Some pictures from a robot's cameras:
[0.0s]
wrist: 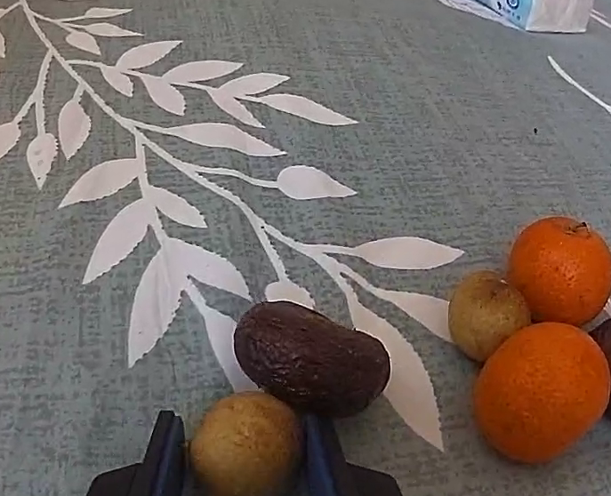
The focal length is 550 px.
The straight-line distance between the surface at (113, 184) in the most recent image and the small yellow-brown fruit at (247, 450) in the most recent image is 5 in.
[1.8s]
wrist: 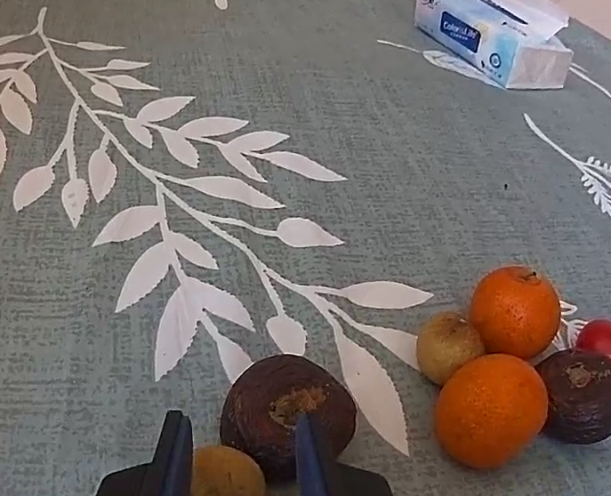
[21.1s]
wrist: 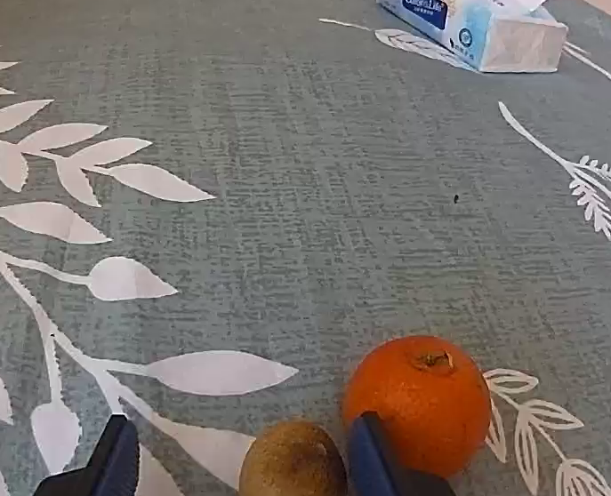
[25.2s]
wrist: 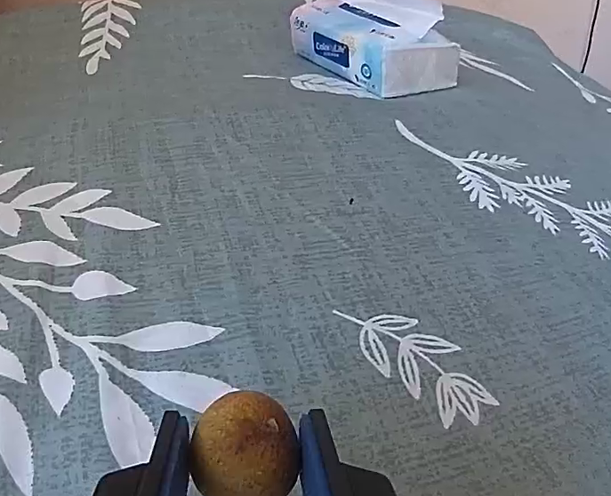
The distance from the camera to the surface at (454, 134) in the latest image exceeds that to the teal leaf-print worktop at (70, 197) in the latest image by 4 in.
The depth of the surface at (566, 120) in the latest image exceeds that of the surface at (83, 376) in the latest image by 10 in.
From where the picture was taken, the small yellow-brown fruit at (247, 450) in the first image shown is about 4 in away.
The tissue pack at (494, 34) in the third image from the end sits 16 in from the camera.
